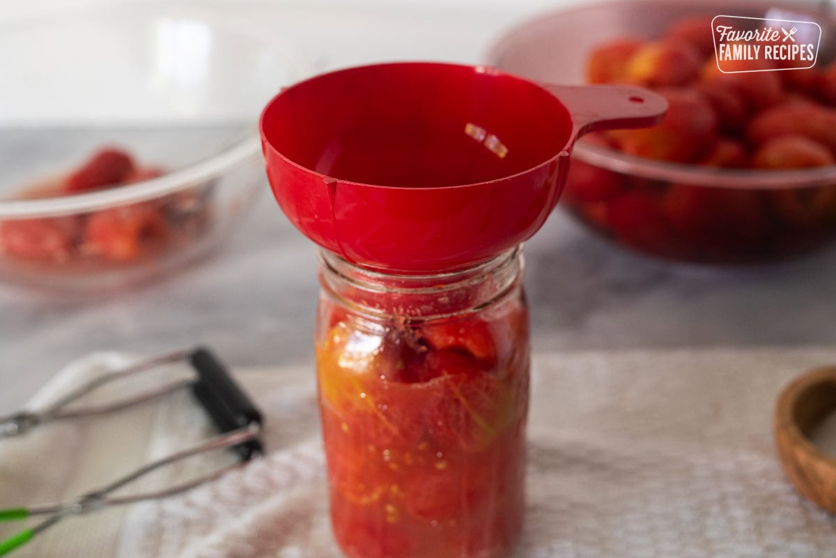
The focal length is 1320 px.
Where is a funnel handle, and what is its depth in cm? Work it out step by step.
Pixel: (609, 105)
Opposite edges: (543, 85), (664, 110)
Apparent span = sqrt((664 - 543)^2 + (110 - 85)^2) = 124 px
Physical span: about 5.2 cm
Depth = focal length * physical span / apparent span = 1320 * 5.2 / 124 = 55.4 cm
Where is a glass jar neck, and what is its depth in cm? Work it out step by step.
Pixel: (419, 287)
Opposite edges: (324, 290), (518, 285)
Apparent span = sqrt((518 - 324)^2 + (290 - 285)^2) = 194 px
Physical span: about 8.2 cm
Depth = focal length * physical span / apparent span = 1320 * 8.2 / 194 = 55.8 cm
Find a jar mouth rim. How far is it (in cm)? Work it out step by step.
Pixel: (414, 280)
Opposite edges: (322, 266), (517, 258)
Apparent span = sqrt((517 - 322)^2 + (266 - 258)^2) = 195 px
Physical span: about 8.2 cm
Depth = focal length * physical span / apparent span = 1320 * 8.2 / 195 = 55.5 cm
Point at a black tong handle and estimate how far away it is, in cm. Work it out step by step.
Pixel: (224, 400)
Opposite edges: (195, 349), (258, 454)
Apparent span = sqrt((258 - 195)^2 + (454 - 349)^2) = 122 px
Physical span: about 6.5 cm
Depth = focal length * physical span / apparent span = 1320 * 6.5 / 122 = 70.3 cm
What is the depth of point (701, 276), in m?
0.86
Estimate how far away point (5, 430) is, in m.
0.68
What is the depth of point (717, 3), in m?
0.93
